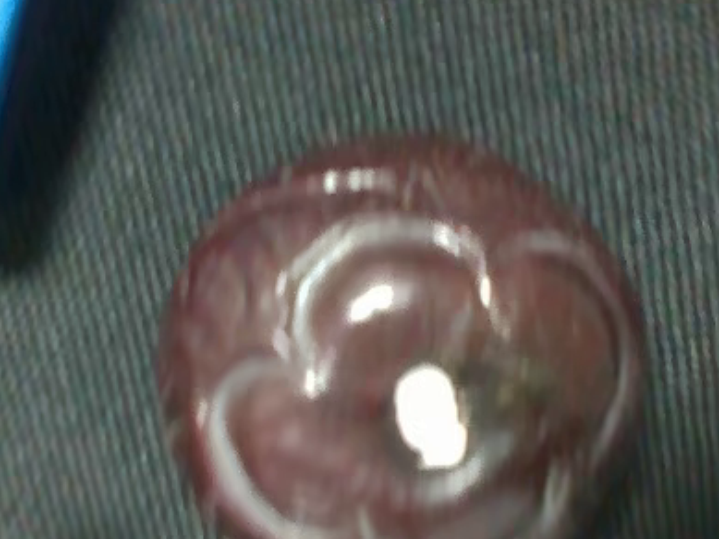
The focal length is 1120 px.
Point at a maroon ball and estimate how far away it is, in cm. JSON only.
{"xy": [402, 346], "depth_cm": 11.6}
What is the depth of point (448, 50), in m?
0.157
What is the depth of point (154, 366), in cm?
16.7
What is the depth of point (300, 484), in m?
0.121
